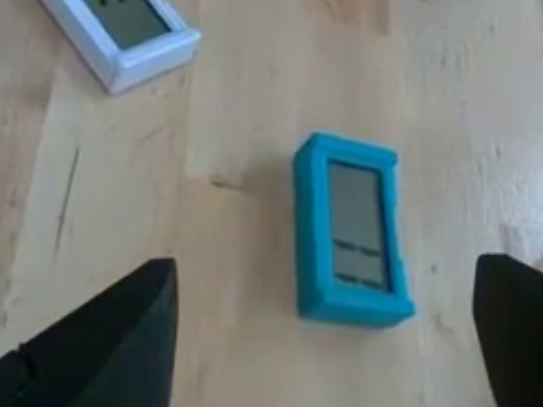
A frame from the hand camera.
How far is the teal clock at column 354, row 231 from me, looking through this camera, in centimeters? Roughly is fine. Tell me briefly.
The camera sees the teal clock at column 354, row 231 at a depth of 24 cm.
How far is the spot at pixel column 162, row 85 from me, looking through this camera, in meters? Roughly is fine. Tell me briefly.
From the lens, the spot at pixel column 162, row 85 is about 0.25 m away.
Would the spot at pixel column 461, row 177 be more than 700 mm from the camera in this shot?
No.
